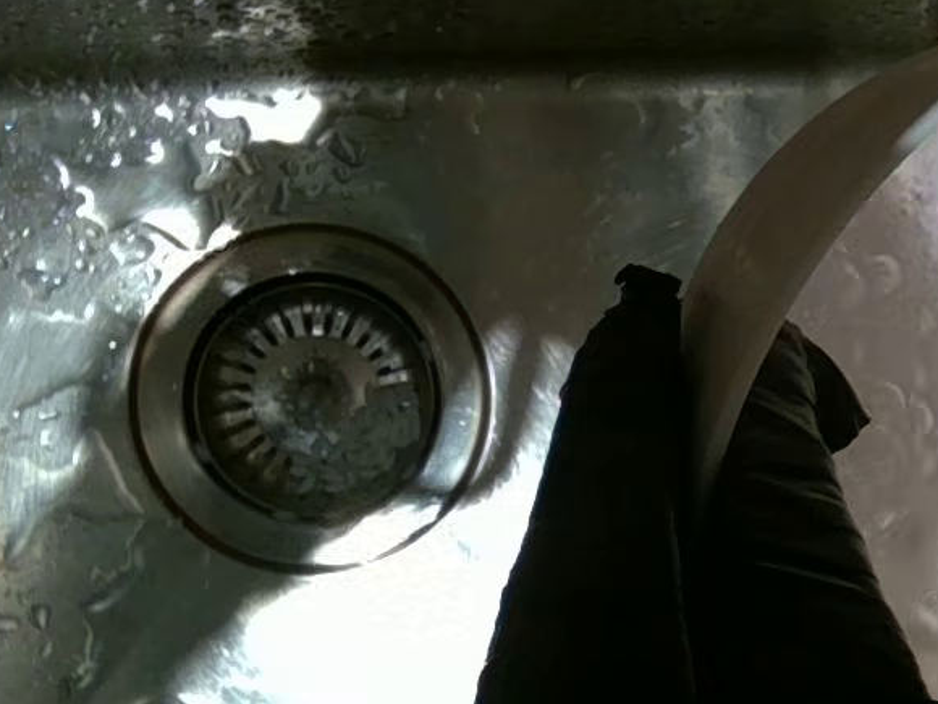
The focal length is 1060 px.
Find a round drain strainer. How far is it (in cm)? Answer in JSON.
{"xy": [311, 389], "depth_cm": 34.6}
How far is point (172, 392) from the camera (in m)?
0.334
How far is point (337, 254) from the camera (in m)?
0.338
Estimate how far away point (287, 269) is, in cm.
33.6
